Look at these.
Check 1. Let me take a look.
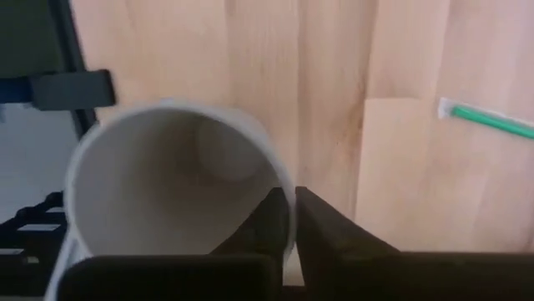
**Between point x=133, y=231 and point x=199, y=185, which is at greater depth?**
Point x=199, y=185

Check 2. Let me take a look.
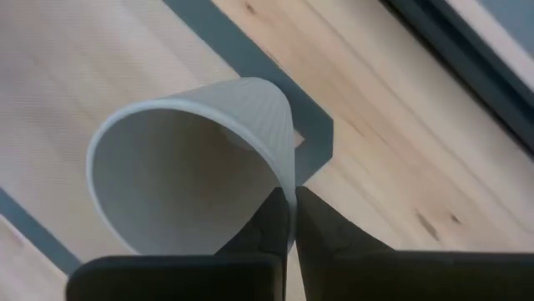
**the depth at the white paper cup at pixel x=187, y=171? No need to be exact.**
Approx. 157 millimeters

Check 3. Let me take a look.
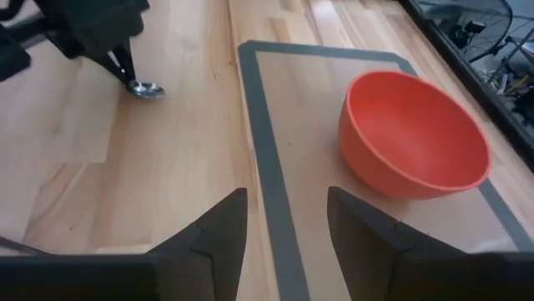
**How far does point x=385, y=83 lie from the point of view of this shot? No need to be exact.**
Approx. 308 millimeters

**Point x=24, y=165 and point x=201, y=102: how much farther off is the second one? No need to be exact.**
Approx. 82 millimeters

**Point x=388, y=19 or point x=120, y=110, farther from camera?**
Point x=388, y=19

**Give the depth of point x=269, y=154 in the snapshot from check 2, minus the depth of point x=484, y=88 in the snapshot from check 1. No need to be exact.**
-88 millimeters

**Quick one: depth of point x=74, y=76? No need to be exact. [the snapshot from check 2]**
Approx. 233 millimeters

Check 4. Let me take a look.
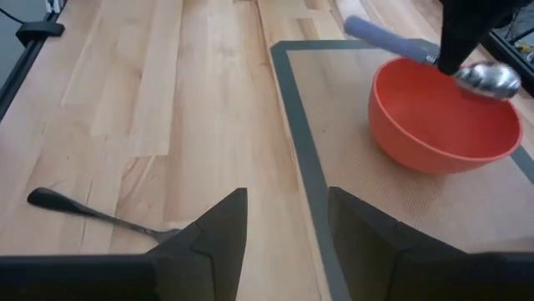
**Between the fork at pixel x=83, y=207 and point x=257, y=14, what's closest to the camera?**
The fork at pixel x=83, y=207

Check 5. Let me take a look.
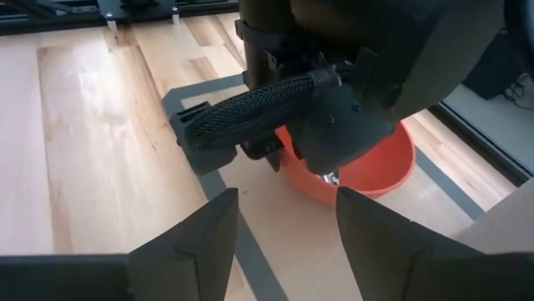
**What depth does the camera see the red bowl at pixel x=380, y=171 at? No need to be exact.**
Approx. 318 millimeters

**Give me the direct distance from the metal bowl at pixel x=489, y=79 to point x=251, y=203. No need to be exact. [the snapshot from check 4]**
Approx. 247 millimeters

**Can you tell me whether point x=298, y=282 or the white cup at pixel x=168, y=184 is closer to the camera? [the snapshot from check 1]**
The white cup at pixel x=168, y=184

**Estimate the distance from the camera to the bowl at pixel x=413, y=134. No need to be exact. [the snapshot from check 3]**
Approx. 325 millimeters

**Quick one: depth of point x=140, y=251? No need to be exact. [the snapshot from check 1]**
Approx. 118 millimeters

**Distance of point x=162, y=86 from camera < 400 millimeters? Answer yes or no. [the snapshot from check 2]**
Yes

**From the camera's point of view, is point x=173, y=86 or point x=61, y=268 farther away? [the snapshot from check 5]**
Point x=173, y=86

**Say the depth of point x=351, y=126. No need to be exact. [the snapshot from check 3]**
Approx. 244 millimeters

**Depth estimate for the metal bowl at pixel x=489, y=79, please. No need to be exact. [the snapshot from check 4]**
Approx. 239 millimeters

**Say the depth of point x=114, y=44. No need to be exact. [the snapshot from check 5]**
Approx. 431 millimeters

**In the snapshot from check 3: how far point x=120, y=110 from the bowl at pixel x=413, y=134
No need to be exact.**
Approx. 336 millimeters

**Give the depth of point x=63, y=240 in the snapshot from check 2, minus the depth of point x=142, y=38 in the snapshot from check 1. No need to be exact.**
86 millimeters

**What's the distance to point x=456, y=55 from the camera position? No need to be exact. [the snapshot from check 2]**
Approx. 177 millimeters

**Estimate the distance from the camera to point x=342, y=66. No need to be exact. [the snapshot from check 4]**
Approx. 417 millimeters

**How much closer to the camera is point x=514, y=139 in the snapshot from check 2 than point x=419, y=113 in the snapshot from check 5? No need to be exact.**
249 millimeters

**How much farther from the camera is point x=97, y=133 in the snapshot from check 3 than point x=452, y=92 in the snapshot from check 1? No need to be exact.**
89 millimeters

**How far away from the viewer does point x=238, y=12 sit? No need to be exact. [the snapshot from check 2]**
Approx. 203 millimeters

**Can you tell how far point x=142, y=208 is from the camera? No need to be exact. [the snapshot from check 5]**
Approx. 274 millimeters

